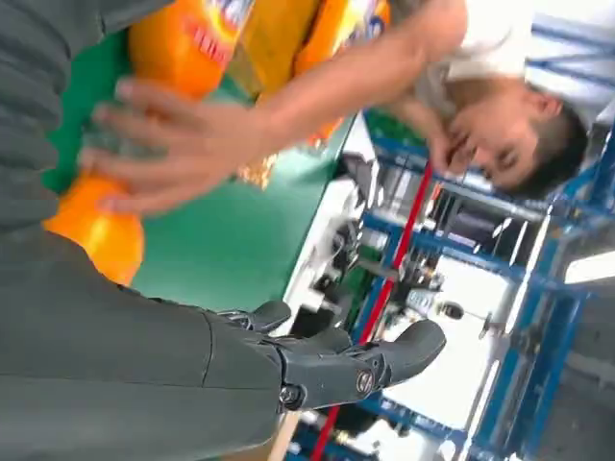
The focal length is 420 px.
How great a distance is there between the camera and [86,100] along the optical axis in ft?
1.183

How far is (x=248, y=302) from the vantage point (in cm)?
81.6

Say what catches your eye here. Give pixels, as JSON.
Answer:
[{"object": "orange bottle", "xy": [101, 235]}]

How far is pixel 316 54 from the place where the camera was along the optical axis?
0.612m

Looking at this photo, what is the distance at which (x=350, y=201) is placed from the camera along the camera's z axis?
1.256 metres

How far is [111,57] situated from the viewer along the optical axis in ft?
1.208

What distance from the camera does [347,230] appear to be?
1245 millimetres

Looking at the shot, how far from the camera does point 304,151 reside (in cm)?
82.1
